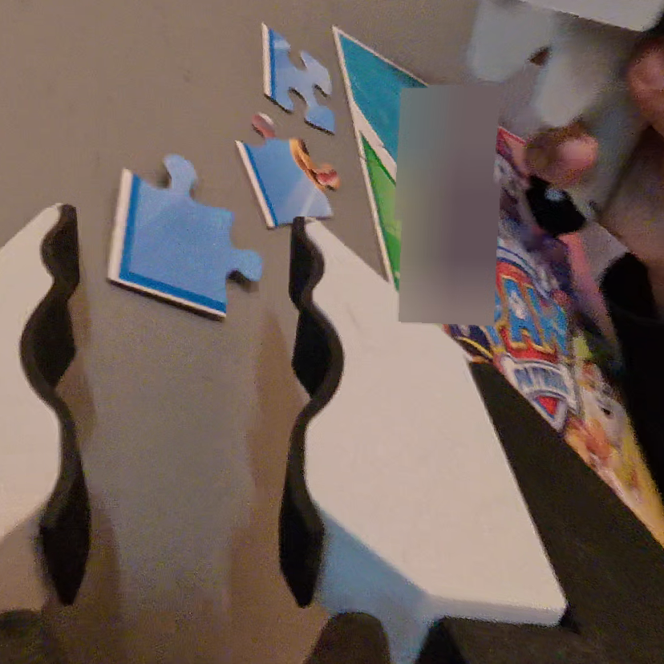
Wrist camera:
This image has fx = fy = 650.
If you stretched a string from the spot at pixel column 232, row 505 straight to the spot at pixel column 238, row 410, how long would it be? Tell me briefly. -> 2.6 centimetres or so.
Tell which is farther away: the spot at pixel column 159, row 42 or the spot at pixel column 142, row 336. Answer in a sentence. -> I think the spot at pixel column 159, row 42.
Which has the larger depth value, the spot at pixel column 605, row 369 or the spot at pixel column 127, row 54? Tell me briefly. -> Looks like the spot at pixel column 605, row 369.
What's the range from the camera to the spot at pixel column 238, row 410? Tell me briefly. -> About 18.1 centimetres.
how far away is the spot at pixel column 142, row 336 from the spot at pixel column 127, row 54
Answer in a sentence. -> My estimate is 8.9 centimetres.
How far is the spot at pixel column 605, row 369 from the spot at pixel column 159, row 42? Answer in a sentence. -> The distance is about 32.4 centimetres.
